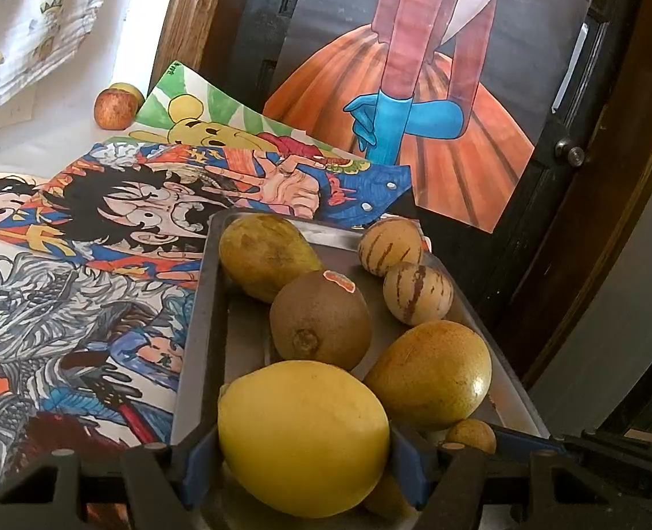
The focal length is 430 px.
What's the depth of the orange dress at 420,94 in this frame?
A: 84cm
B: 146cm
A
How far off is the metal tray at 192,362 from the reddish apple at 111,109?
A: 66cm
B: 46cm
C: 94cm
D: 135cm
B
Where along the depth axis is the reddish apple at 111,109, counting from the camera?
A: 12cm
B: 49cm
C: 101cm
D: 24cm
B
If you measured straight from the orange dress at 420,94 to the large yellow lemon at 303,436 with a ruler, what would you get?
A: 86cm
B: 49cm
C: 263cm
D: 150cm
A
From the camera, how far is the large yellow lemon at 303,436?
A: 12cm
B: 6cm
A
